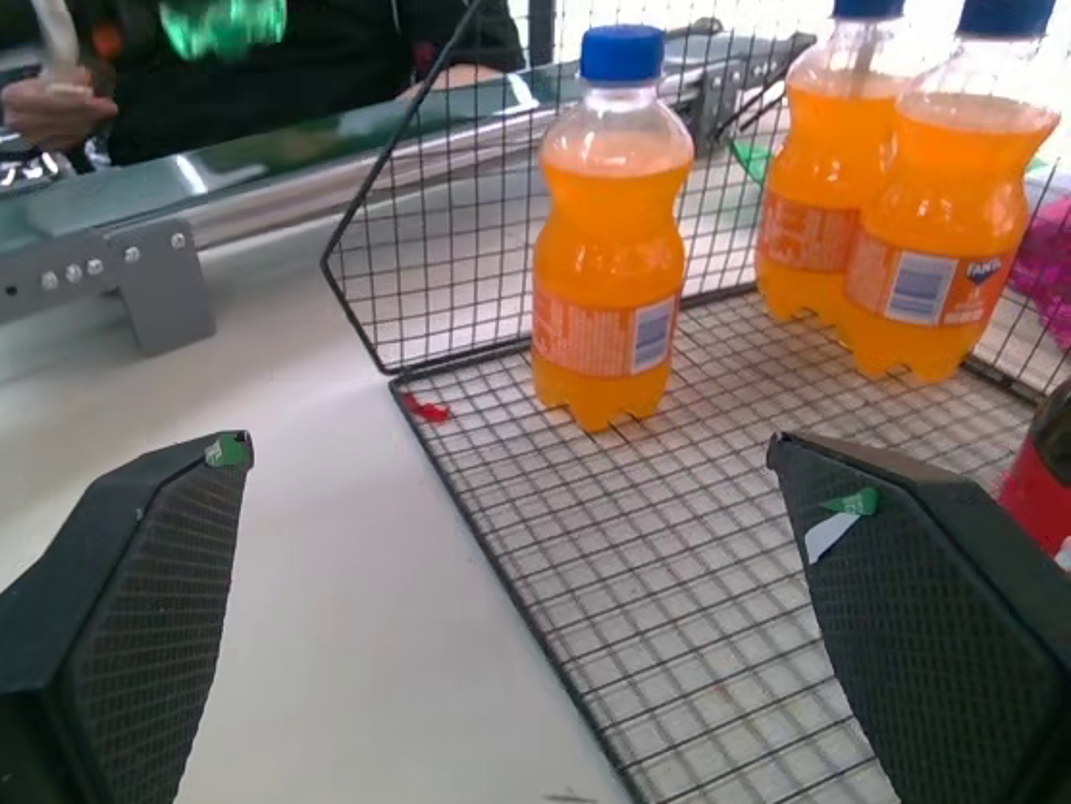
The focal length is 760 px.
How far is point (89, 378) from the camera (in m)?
0.401
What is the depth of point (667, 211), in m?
0.293
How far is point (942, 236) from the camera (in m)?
0.312
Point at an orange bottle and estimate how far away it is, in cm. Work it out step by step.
Position in the image: (609, 240)
Edge pixels: (598, 431), (625, 25)
Span in the image = sqrt((625 - 598)^2 + (431 - 25)^2) = 407 px
True span: about 16.2 cm
Depth = focal length * true span / span in the image = 760 * 16.2 / 407 = 30.3 cm
